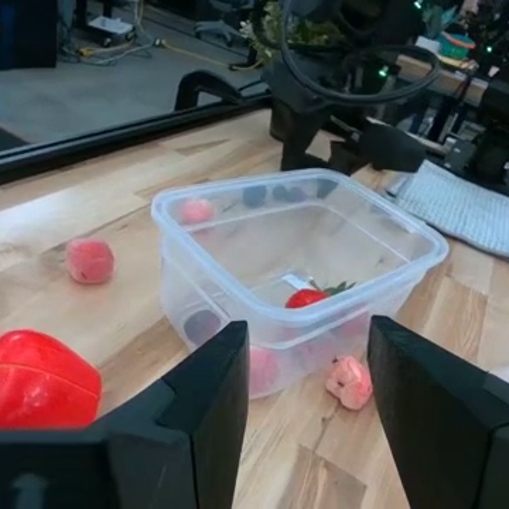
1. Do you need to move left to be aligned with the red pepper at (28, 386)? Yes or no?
yes
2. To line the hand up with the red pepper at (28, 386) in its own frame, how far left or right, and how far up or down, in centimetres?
10.6 centimeters left and 5.6 centimeters down
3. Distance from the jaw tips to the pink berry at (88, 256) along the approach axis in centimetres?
18.7 centimeters
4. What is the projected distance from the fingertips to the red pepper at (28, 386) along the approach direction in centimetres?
5.8 centimeters
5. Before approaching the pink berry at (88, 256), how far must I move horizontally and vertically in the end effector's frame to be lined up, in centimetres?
12.8 centimeters left and 4.7 centimeters down
